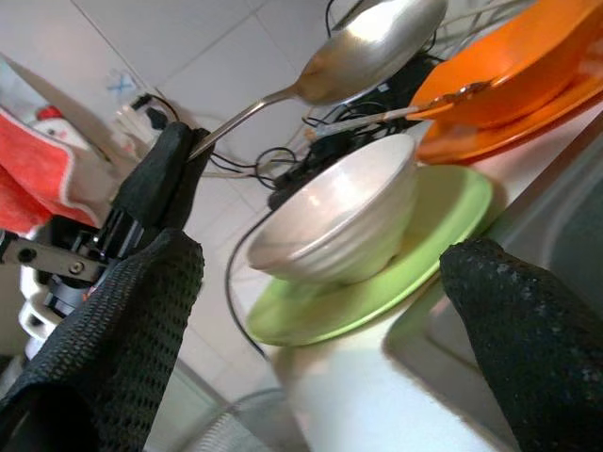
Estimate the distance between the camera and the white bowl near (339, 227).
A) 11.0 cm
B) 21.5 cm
B
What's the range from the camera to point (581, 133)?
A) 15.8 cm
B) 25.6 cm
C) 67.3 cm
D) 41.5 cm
B
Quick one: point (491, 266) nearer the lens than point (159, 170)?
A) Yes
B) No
A
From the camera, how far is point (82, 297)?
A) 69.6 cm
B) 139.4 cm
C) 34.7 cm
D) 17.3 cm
D
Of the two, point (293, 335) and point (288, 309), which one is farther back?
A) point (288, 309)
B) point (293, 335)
A
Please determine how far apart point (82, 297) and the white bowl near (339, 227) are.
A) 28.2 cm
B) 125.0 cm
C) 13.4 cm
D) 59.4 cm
C
